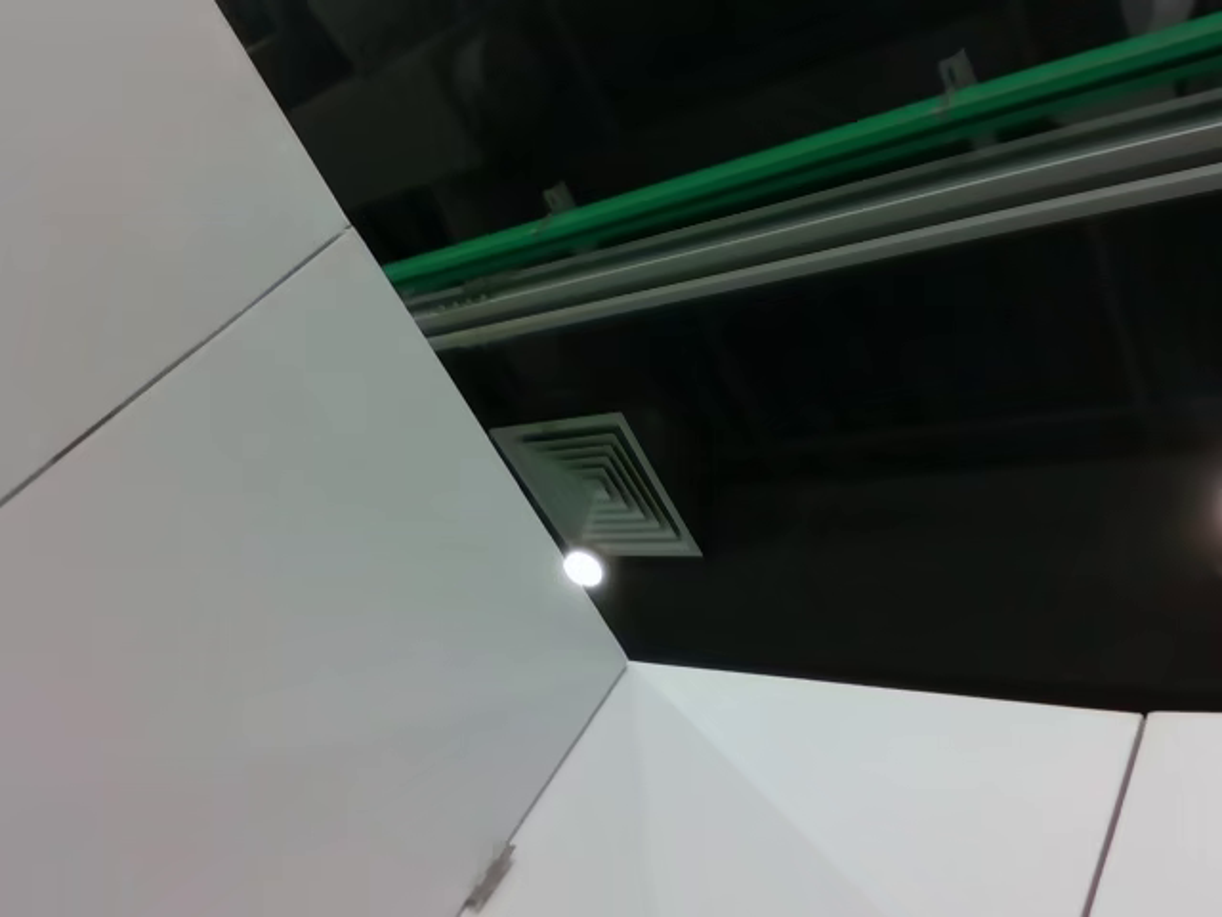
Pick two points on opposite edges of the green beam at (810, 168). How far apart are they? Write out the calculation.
True size ≈ 8.9 cm
Edges: (802, 139), (815, 186)
Size in the image = √((815 - 802)² + (186 - 139)²) = 49 px
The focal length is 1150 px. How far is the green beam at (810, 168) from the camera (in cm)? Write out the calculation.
Distance = focal length · true size / size in the image = 1150 · 8.9 / 49 = 208.9 cm
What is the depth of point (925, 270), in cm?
239.7
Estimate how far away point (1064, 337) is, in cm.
236.1
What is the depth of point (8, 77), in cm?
60.6
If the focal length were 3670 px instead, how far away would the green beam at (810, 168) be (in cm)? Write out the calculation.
Distance = focal length · true size / size in the image = 3670 · 8.9 / 49 = 666.6 cm
